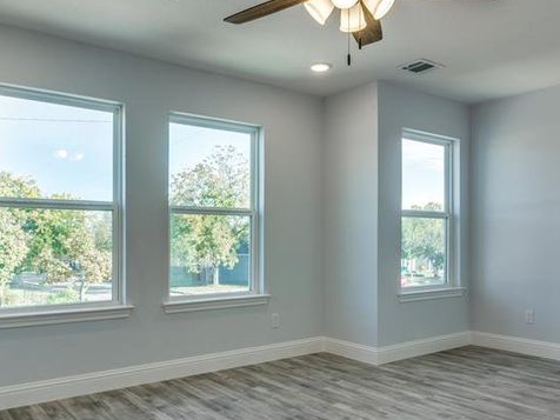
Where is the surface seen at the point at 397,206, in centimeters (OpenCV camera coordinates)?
(114, -3, 494)

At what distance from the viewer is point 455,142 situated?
5.62 metres

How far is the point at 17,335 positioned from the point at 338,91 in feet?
11.7

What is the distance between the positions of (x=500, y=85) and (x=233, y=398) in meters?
3.80

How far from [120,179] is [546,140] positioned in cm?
405

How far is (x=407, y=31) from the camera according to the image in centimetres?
366

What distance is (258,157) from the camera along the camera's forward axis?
4978 mm

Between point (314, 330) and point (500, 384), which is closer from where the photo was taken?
point (500, 384)

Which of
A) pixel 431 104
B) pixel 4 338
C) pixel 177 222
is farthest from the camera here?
pixel 431 104

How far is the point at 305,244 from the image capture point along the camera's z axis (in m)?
5.18

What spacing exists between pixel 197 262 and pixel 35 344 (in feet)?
4.70

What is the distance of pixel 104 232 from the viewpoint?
4.05m

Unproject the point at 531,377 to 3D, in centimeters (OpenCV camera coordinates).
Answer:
(213, 142, 421)

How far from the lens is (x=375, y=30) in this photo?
8.78ft

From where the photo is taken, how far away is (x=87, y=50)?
3.98 m

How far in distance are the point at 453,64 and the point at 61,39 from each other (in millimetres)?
3107

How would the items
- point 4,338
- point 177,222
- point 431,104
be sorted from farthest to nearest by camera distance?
1. point 431,104
2. point 177,222
3. point 4,338

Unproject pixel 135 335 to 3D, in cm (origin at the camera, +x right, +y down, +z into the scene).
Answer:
(-115, 101, 409)

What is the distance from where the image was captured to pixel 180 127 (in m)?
4.54

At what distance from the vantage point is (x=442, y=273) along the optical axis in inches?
218

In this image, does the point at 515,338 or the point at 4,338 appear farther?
the point at 515,338

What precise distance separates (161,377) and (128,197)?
1.50 metres

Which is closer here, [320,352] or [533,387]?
[533,387]
